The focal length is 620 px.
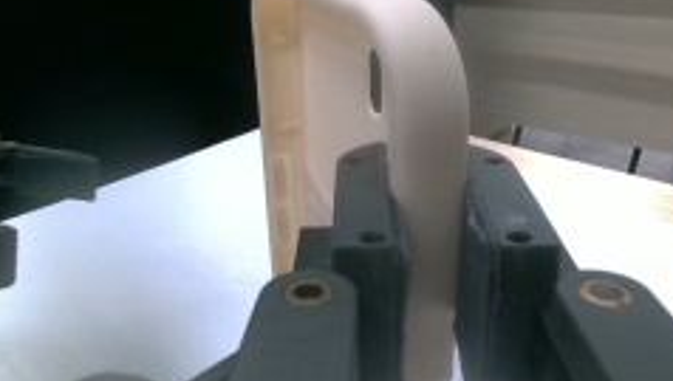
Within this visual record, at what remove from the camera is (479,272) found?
81mm

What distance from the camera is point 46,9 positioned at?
1.28 metres

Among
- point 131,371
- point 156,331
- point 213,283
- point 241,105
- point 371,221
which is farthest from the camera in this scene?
point 241,105

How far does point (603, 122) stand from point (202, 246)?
1.37 m

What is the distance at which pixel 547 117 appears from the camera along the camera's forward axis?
166.8 centimetres

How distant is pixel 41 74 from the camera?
4.315ft

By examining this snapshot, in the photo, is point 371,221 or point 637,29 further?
point 637,29

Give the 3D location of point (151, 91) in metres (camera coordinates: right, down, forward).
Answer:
(-0.443, -0.239, 1.485)

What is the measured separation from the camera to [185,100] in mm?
1544

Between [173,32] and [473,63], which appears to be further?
[473,63]

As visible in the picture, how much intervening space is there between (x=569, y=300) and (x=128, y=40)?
1481 millimetres

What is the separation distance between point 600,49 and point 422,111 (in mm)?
1577

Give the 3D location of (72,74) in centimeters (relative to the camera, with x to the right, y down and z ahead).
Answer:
(-57.6, -25.5, 135.4)

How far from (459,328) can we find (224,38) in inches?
61.48

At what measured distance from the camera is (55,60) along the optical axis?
1324 mm

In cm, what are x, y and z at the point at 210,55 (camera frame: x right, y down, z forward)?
(-31.7, -34.5, 155.5)

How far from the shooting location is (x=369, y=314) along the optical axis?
8.0 centimetres

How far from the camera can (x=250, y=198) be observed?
1.736ft

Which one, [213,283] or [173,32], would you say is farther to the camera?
[173,32]

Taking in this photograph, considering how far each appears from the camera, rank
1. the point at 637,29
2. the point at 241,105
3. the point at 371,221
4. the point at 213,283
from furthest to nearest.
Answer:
the point at 241,105 > the point at 637,29 > the point at 213,283 > the point at 371,221

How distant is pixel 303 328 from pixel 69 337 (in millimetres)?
367

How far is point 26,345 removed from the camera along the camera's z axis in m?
0.39

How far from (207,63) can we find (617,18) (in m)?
1.01
